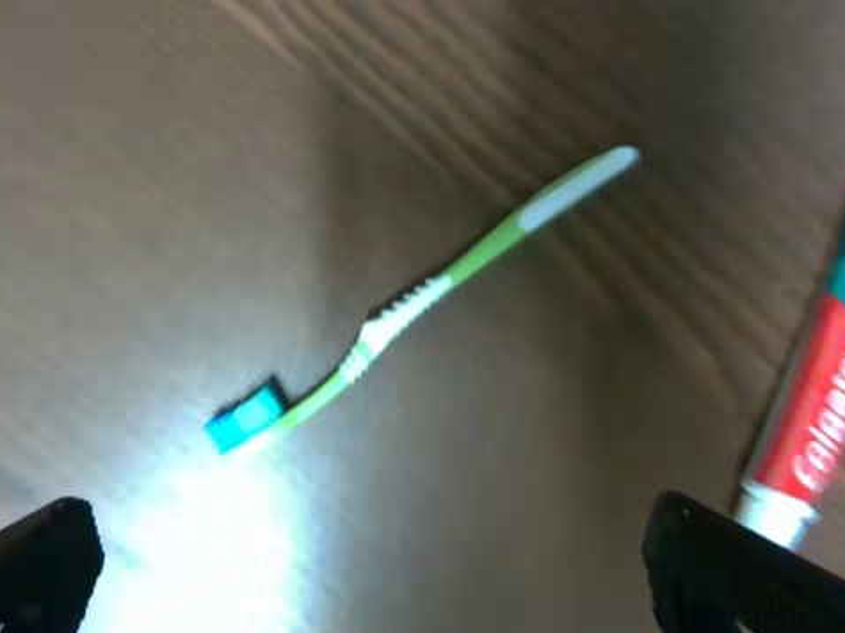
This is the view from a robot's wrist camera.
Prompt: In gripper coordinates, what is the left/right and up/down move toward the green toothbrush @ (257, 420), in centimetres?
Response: 3.7 centimetres to the left and 5.5 centimetres down

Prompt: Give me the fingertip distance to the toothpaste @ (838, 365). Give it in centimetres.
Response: approx. 20.3 centimetres

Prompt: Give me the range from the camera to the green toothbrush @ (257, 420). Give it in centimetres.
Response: approx. 21.4 centimetres

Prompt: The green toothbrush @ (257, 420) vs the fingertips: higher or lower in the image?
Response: higher

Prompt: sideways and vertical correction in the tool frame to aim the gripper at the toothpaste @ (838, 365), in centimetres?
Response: 17.1 centimetres to the right and 3.1 centimetres down

